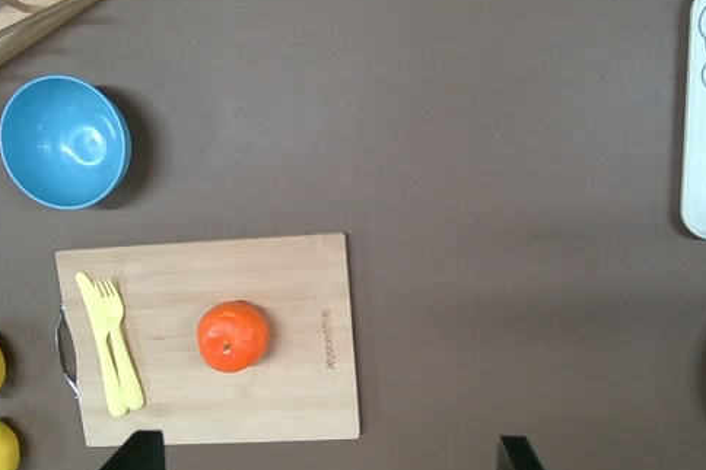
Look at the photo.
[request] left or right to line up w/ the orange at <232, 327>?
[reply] Left.
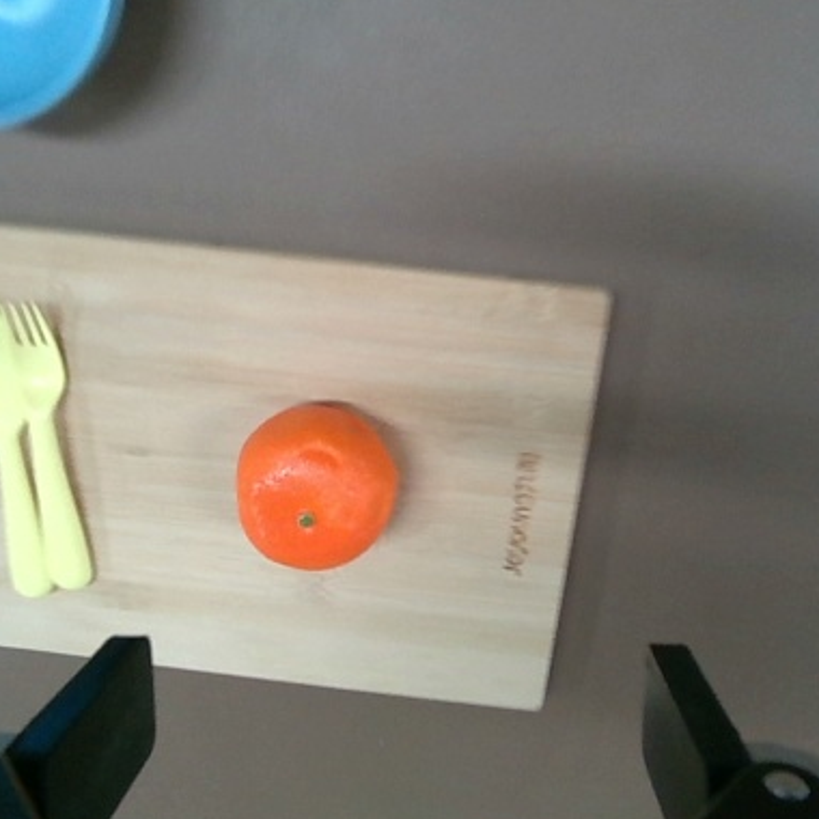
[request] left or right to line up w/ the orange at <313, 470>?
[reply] Left.
